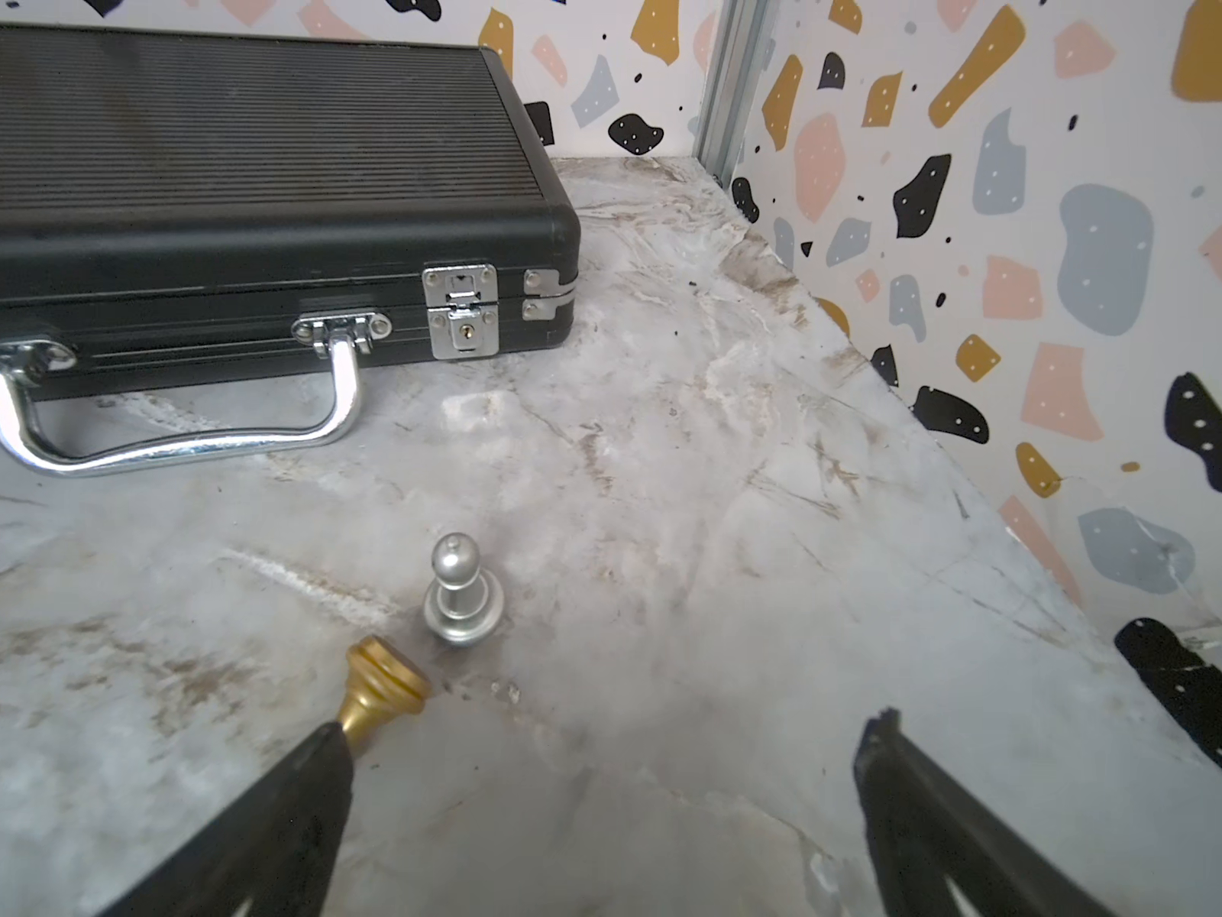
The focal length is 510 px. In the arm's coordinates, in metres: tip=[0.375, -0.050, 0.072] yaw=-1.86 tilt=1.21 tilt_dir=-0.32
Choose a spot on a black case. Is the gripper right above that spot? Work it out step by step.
Black case: pixel (145, 192)
Spot straight below the gripper: (585, 813)
Error right in the image: about -0.162 m
Error up in the image: about 0.150 m
Image right, in the arm's axes = (cos(yaw), sin(yaw)) = (cos(-1.86), sin(-1.86)) = (-0.285, -0.958)
Image up, in the arm's axes = (-sin(yaw), cos(yaw)) = (0.958, -0.285)
Move = error right * image right + error up * image up = -0.162 * (-0.285, -0.958) + 0.150 * (0.958, -0.285) = (0.190, 0.112) m
New position = tip + move = (0.375, -0.050) + (0.190, 0.112) = (0.565, 0.062) m
Distance to move = sqrt(0.190^2 + 0.112^2) = 0.221 m
Lined up (within 0.02 m)? 0.221 >= 0.02, so no
